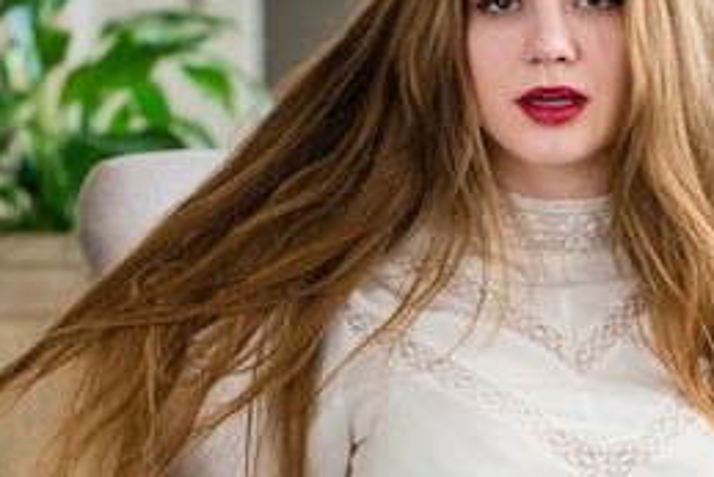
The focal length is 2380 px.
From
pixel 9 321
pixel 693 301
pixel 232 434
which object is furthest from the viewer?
pixel 9 321

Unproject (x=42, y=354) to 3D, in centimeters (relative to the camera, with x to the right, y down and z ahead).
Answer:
(-23, 9, 179)

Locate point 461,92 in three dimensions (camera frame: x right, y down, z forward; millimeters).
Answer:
(79, -110, 1789)

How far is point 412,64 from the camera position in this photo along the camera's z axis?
181 centimetres

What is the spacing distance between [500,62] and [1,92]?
1798 mm

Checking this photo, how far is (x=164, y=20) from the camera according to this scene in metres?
3.55

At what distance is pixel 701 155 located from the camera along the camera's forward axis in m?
1.79

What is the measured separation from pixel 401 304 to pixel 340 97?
0.68 feet

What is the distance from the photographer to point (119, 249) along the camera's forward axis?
2.13 m

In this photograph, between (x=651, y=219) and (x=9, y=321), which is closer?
(x=651, y=219)

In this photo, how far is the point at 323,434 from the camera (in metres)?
1.75

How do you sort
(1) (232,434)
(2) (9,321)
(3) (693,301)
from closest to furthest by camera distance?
(3) (693,301), (1) (232,434), (2) (9,321)

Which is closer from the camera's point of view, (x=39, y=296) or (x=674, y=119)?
(x=674, y=119)

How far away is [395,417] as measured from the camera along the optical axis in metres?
1.71

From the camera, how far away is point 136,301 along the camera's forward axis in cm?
180

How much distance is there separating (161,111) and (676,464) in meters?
1.92

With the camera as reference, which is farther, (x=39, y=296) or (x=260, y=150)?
(x=39, y=296)

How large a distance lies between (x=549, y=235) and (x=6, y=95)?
1.74 meters

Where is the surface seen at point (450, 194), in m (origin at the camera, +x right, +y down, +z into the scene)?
(0.07, -0.03, 1.80)

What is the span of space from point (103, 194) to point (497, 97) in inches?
21.0

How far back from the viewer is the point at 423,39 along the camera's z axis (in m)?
1.80

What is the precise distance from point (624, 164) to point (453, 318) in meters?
0.17

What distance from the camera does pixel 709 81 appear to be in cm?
178
